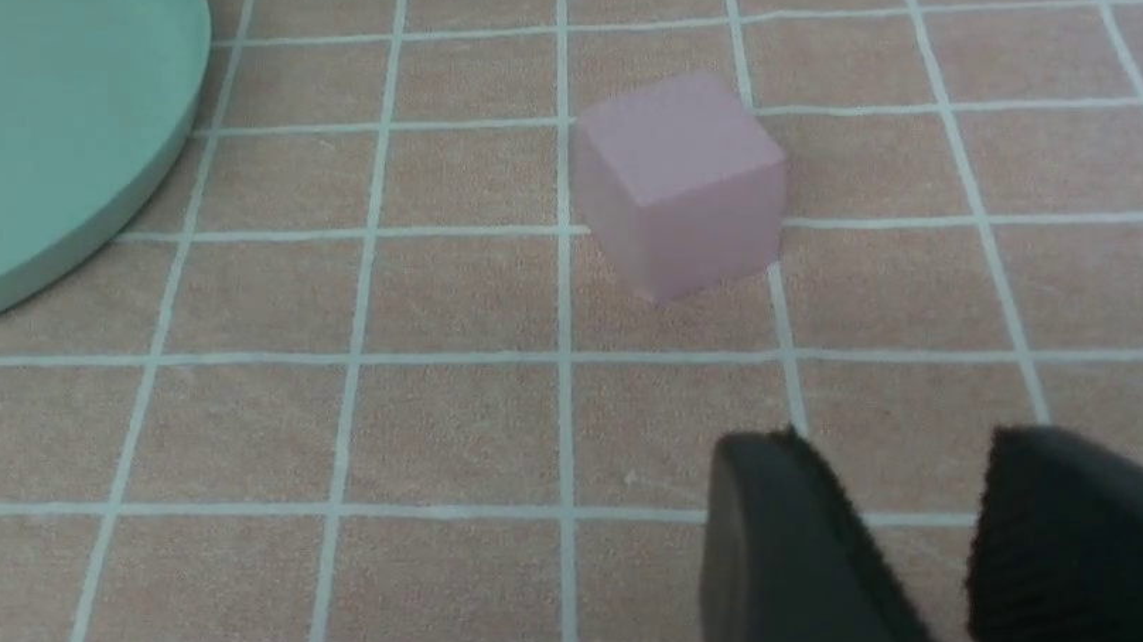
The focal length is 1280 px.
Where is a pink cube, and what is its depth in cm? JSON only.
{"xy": [678, 183], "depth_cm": 27.1}
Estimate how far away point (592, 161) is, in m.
0.289
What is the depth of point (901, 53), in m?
0.341
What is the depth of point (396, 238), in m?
0.317
